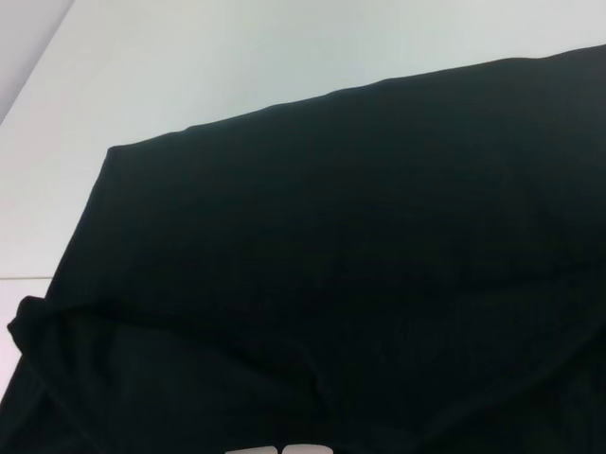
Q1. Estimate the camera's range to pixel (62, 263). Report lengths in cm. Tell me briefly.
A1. Roughly 58.9 centimeters from the viewpoint.

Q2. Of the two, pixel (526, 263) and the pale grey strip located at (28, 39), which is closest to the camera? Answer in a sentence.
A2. I'd say pixel (526, 263).

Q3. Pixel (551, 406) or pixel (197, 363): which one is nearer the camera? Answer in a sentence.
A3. It's pixel (551, 406).

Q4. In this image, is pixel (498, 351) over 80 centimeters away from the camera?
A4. Nope

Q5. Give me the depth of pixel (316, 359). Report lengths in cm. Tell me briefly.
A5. Roughly 39.9 centimeters.

